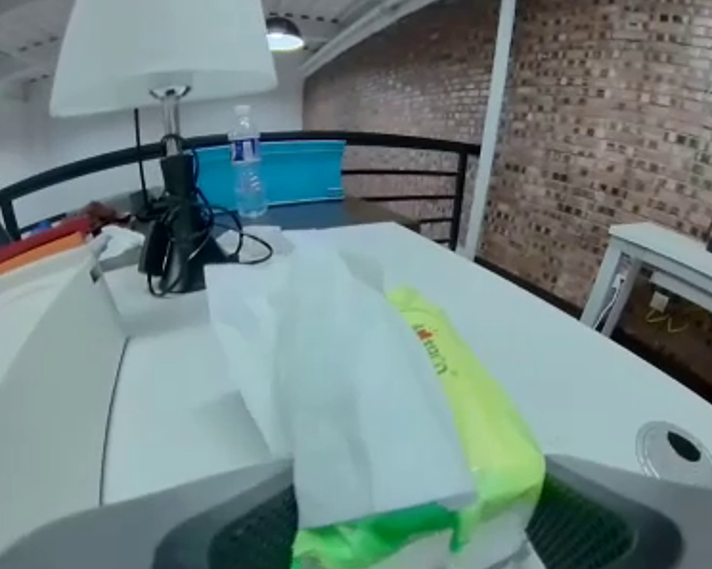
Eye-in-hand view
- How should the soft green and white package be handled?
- It should be gripped gently around its sides so that the soft packaging is not crushed or torn.
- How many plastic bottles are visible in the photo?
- There is one plastic bottle visible.
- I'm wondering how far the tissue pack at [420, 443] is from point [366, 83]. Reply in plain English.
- Approximately 4.316 m.
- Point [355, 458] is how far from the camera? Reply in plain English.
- I'd say 0.064 m.
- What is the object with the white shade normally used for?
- Providing light
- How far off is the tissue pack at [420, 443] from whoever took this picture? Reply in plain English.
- Looks like 0.063 m.
